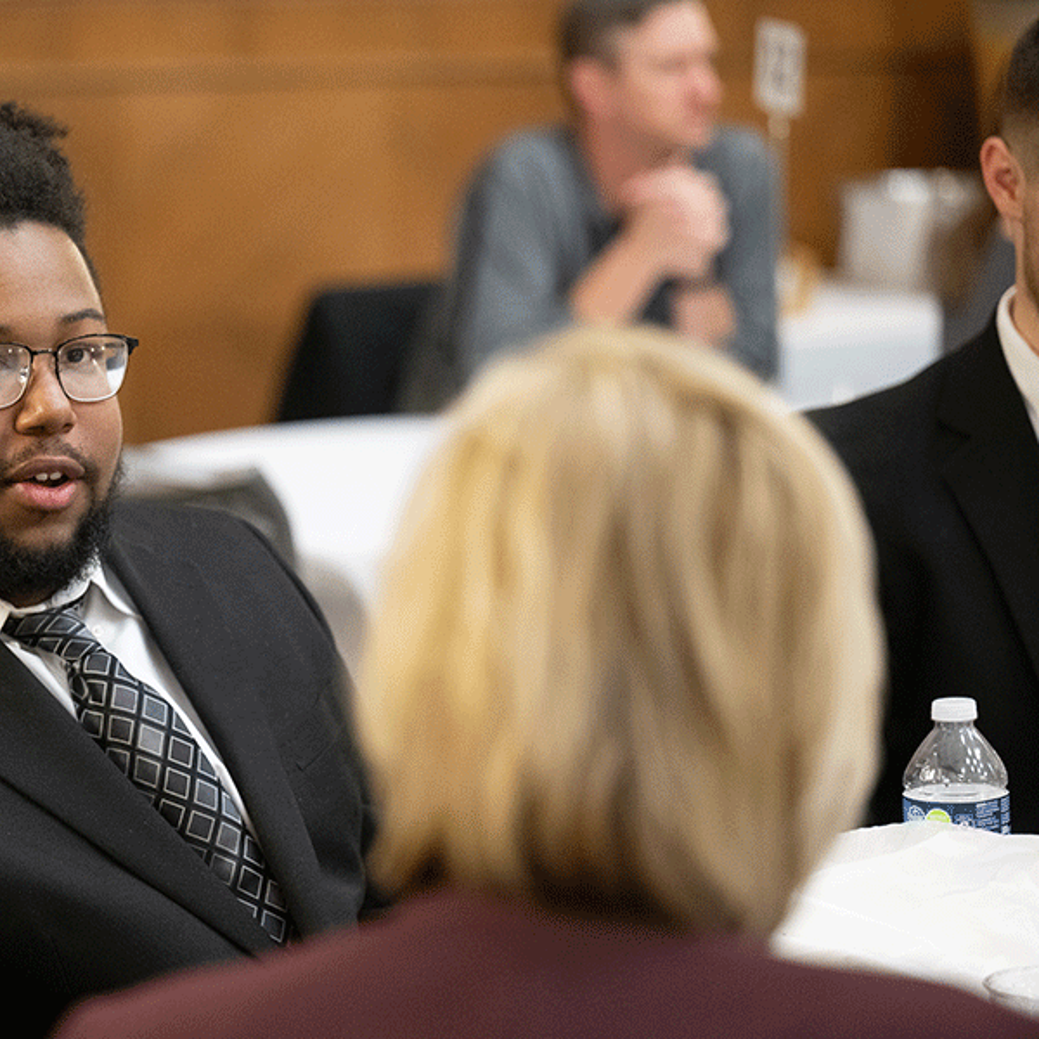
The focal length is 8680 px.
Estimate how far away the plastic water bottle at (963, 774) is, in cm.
567.3
